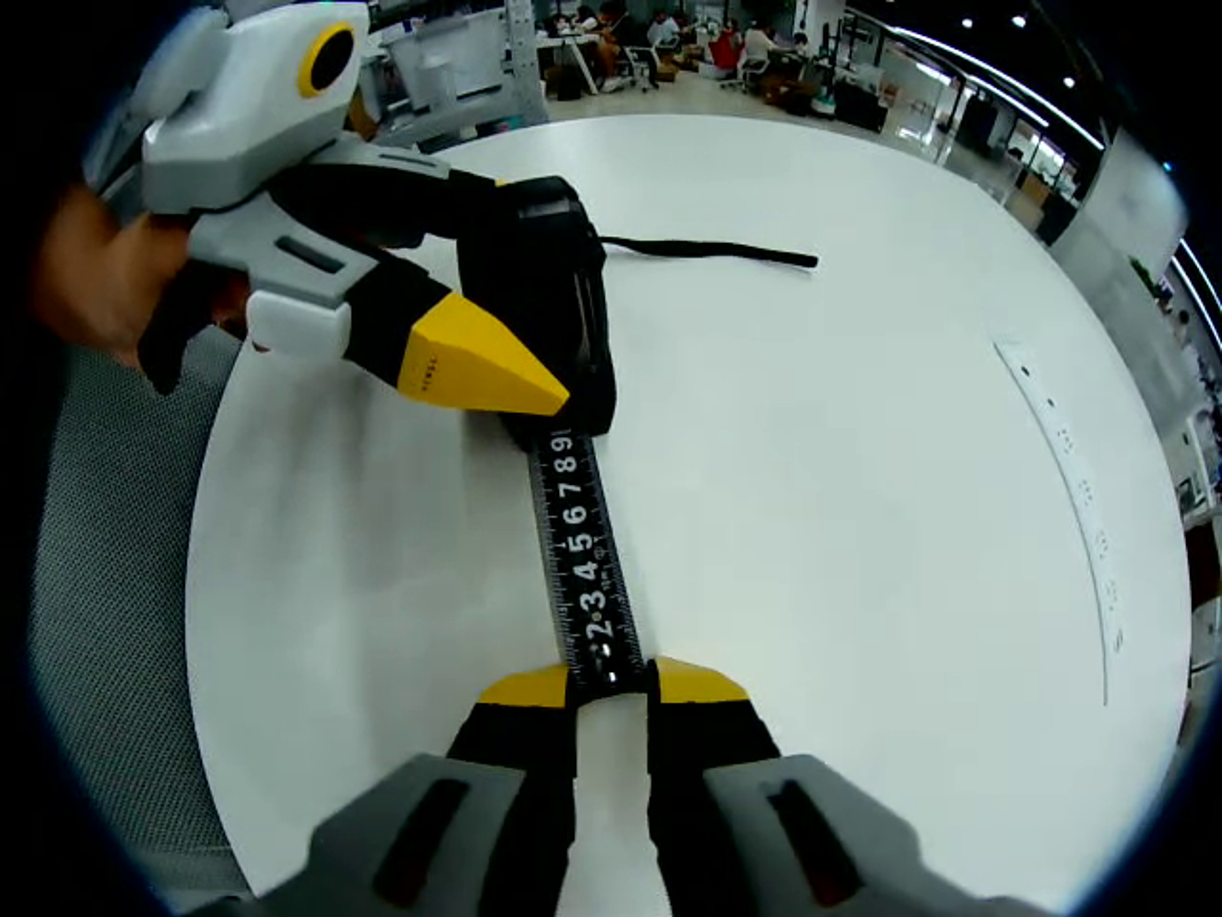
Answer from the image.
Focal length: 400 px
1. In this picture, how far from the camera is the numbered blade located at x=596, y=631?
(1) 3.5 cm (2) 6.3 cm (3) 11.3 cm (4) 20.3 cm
(3) 11.3 cm
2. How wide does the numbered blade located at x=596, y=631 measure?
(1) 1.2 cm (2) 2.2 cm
(2) 2.2 cm
